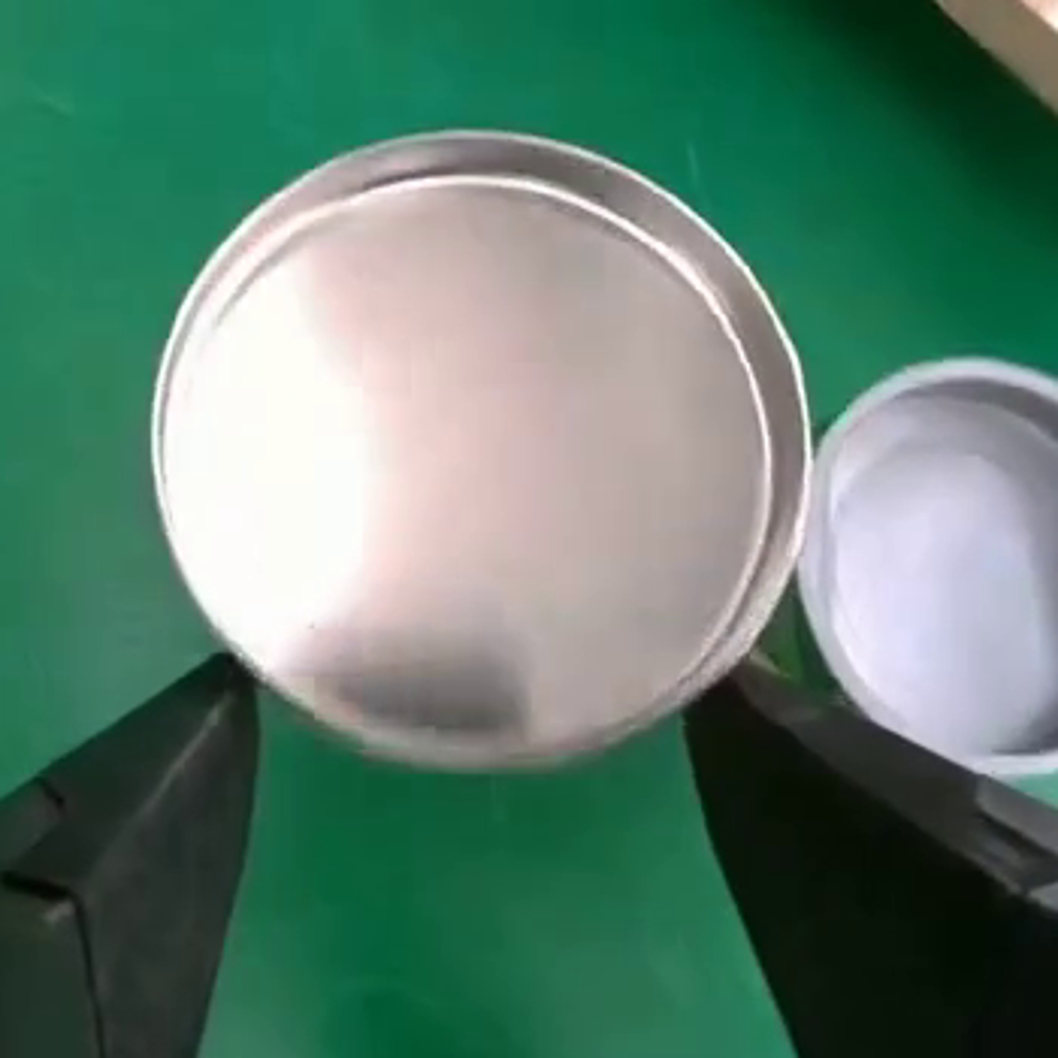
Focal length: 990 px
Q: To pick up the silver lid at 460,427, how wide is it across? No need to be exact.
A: 6 cm
